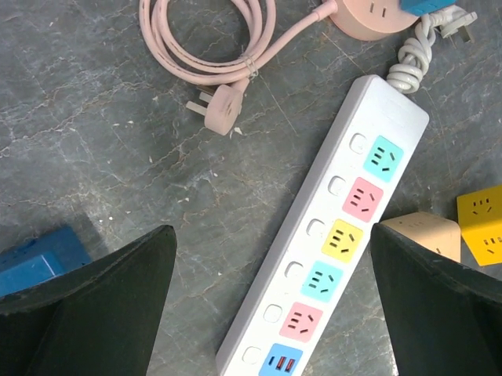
Input: Estimate how far the white power strip sits to the left or right of the gripper tips.
Output: 5.1 cm to the right
Input: How far does the arm still need to advance before the fingertips are even with the white power strip?
Output: 8.5 cm
